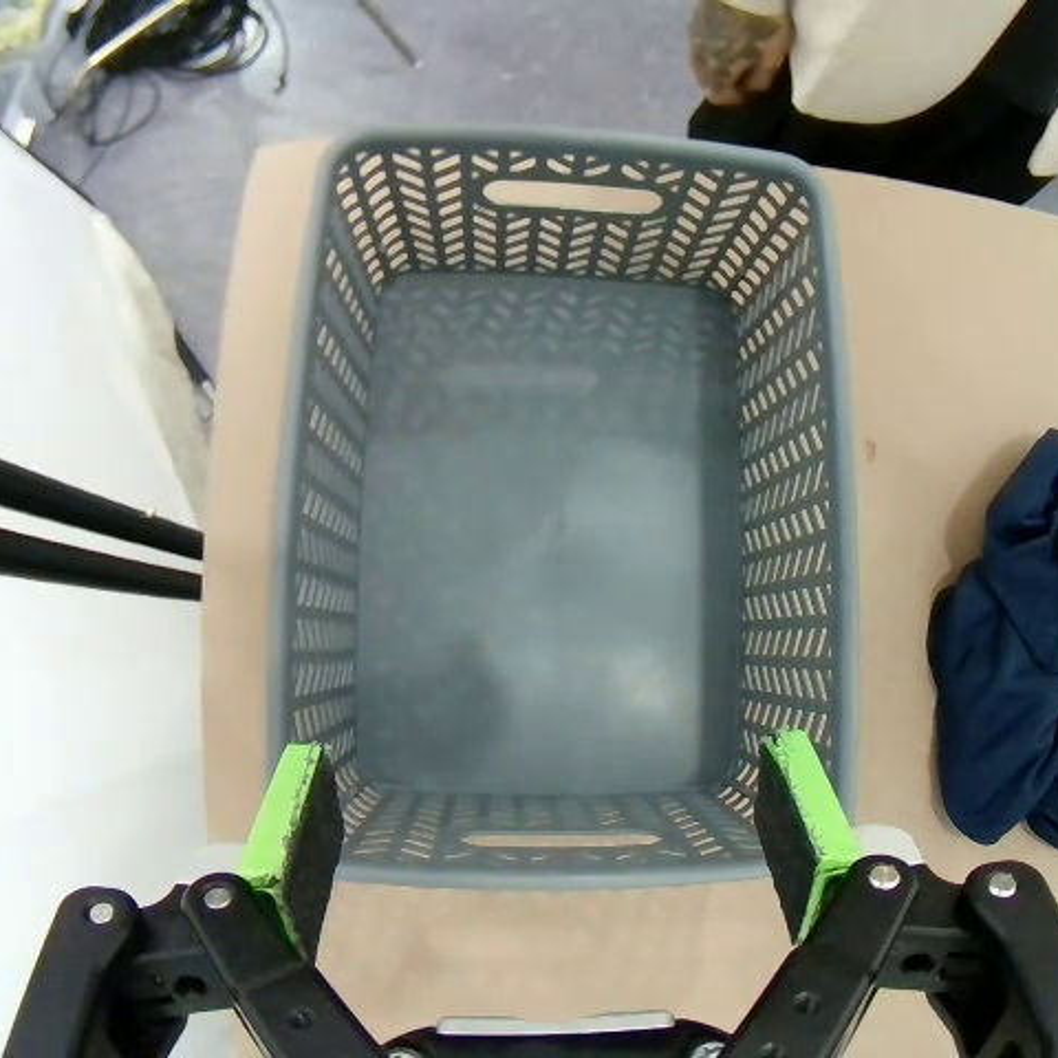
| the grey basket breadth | 22.3 centimeters |
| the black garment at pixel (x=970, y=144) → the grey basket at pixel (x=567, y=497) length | 51.6 centimeters |
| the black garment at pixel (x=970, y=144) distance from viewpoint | 60.4 centimeters |
